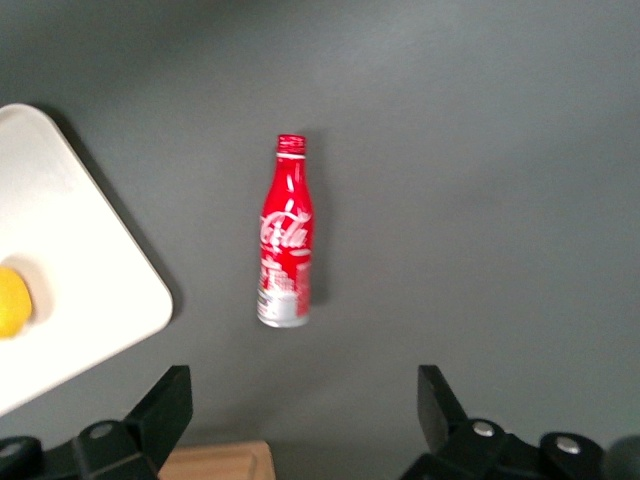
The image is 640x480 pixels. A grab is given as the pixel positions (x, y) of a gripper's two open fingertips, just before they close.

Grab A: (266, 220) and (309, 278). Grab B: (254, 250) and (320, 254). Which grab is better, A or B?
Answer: B

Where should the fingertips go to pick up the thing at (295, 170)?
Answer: [[251, 230], [323, 235]]

